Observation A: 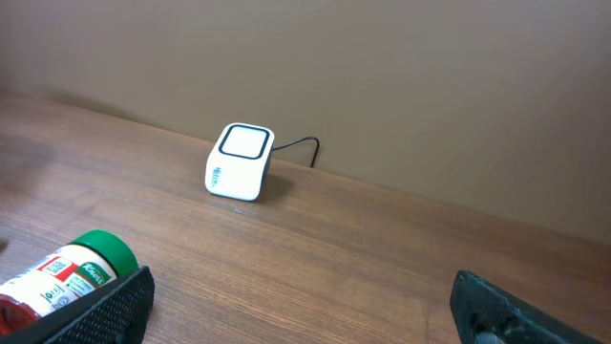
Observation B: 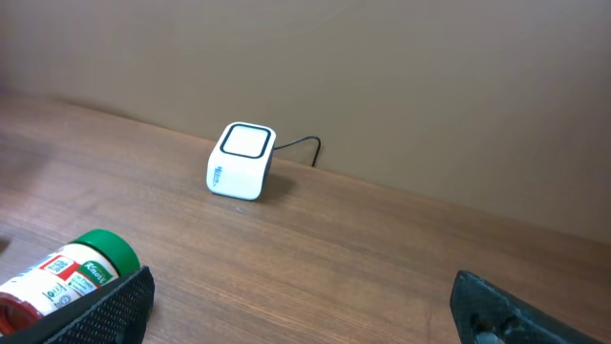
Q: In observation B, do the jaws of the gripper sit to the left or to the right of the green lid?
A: right
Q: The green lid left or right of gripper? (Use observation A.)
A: left
